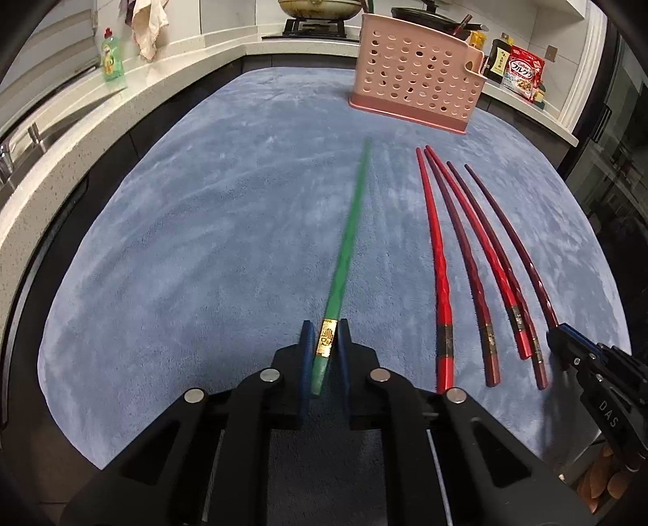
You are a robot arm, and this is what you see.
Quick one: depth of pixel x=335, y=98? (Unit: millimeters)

Approximately 309 mm.

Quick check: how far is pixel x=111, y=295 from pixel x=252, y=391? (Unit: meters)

Approximately 0.131 m.

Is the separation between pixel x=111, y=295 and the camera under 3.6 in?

No.

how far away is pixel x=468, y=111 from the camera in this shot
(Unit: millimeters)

It's 269 mm away.

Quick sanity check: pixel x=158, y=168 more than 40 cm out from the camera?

No.

